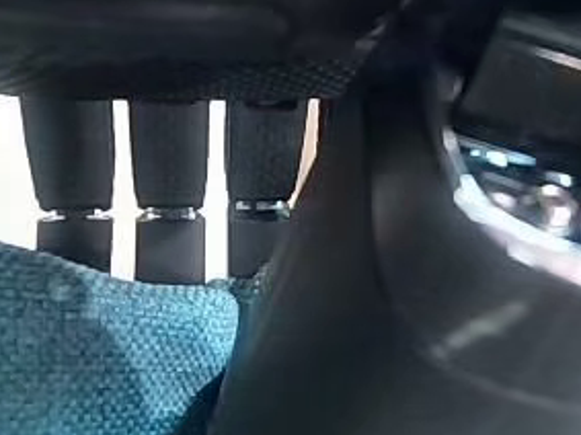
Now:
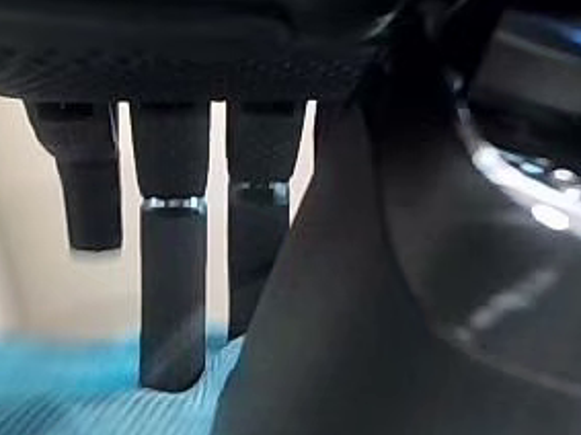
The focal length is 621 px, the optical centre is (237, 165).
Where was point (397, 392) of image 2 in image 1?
on the gripper
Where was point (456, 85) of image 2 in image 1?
on the gripper
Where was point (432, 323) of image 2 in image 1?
on the gripper
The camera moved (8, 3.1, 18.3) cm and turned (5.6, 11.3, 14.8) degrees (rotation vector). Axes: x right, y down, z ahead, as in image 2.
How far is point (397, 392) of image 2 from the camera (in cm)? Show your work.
Same point in image 1: it moves with the camera, so can't triangulate
Depth ≈ 6.7 cm
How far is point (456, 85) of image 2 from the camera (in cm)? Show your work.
Same point in image 1: it moves with the camera, so can't triangulate
Depth ≈ 6.3 cm
